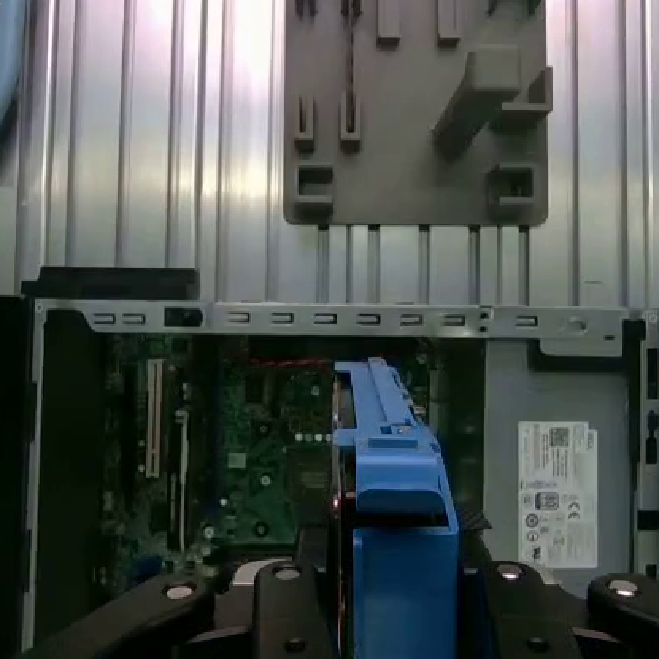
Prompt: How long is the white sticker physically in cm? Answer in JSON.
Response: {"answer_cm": 8}

